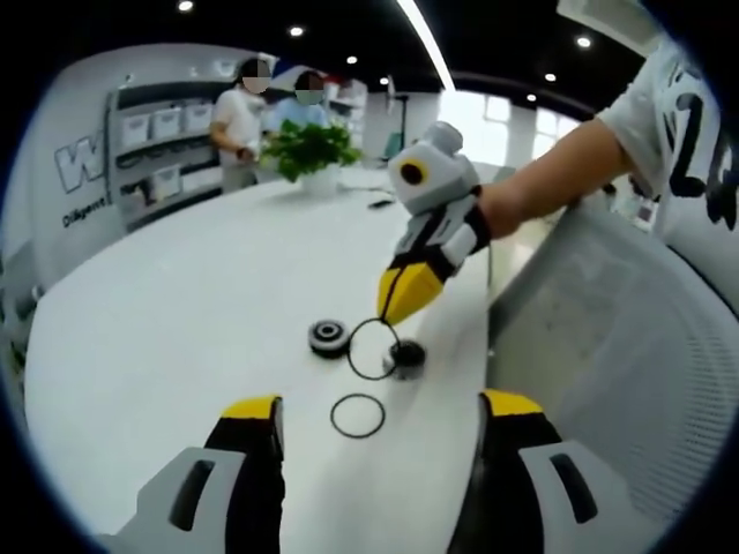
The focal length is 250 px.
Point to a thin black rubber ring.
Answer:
(372, 350)

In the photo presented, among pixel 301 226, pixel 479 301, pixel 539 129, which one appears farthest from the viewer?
pixel 539 129

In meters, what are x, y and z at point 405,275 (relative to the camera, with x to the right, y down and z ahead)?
(0.021, -0.006, 0.181)

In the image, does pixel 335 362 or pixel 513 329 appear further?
pixel 513 329

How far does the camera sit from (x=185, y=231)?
569mm

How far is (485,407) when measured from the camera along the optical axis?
8.9 cm

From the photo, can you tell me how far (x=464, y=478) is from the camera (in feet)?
0.43

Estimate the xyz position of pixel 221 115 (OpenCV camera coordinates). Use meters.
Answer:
(-1.021, -1.101, 1.081)

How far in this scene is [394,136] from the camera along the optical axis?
1.86 metres

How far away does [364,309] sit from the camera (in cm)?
30.5

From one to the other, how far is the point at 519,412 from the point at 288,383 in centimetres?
19.2

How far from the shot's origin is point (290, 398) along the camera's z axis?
189 millimetres

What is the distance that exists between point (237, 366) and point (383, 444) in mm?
161

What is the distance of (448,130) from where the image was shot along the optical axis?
190mm

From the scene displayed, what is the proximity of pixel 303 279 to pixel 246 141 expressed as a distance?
147.2cm

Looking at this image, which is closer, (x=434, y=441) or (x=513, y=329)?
(x=434, y=441)

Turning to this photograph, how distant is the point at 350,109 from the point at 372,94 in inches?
33.26

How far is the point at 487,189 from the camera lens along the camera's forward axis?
225mm
